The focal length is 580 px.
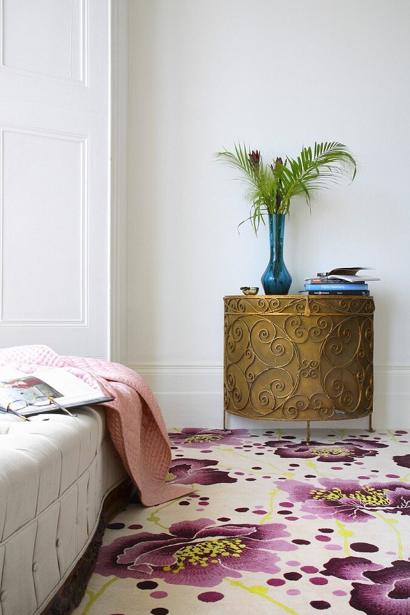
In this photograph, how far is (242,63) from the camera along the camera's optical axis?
3.42 meters

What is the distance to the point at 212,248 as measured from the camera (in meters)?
3.41

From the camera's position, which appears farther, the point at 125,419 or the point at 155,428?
the point at 155,428

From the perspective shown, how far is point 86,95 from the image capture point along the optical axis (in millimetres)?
3036

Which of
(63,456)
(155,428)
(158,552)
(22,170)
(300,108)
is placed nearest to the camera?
(63,456)

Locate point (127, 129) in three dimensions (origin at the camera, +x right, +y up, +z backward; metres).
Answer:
(-0.45, 1.04, -3.38)

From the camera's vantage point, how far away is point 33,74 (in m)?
2.93

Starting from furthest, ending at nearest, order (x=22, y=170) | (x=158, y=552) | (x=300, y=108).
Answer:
(x=300, y=108)
(x=22, y=170)
(x=158, y=552)

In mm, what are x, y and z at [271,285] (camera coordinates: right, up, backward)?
(354, 115, -3095)

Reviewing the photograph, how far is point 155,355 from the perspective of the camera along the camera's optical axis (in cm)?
339

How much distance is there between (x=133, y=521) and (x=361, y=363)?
5.50ft

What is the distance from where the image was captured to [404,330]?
3.43 meters

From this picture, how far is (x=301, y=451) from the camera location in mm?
2764

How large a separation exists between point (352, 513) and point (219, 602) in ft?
2.48

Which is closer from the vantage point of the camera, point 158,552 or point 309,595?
point 309,595

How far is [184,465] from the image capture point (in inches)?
95.8

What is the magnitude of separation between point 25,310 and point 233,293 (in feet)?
3.88

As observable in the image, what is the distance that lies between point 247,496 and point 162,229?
181 cm

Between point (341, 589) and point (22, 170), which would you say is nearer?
point (341, 589)

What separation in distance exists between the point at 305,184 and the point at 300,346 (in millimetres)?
997

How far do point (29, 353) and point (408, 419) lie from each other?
2.32 m

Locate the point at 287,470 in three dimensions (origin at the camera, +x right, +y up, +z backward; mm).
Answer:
(345, -681, -2400)

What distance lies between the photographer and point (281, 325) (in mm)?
2943
